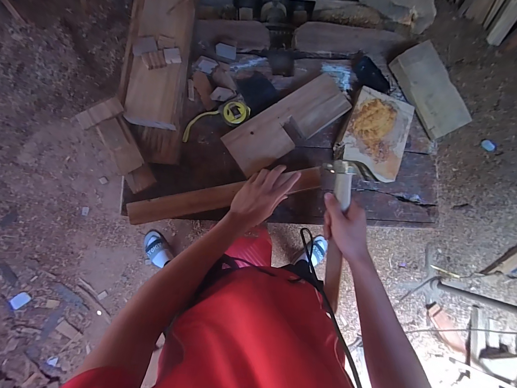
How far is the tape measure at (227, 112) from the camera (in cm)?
58.6
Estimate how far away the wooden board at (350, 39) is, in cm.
68.0
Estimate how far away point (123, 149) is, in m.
0.478
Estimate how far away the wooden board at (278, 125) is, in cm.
58.7
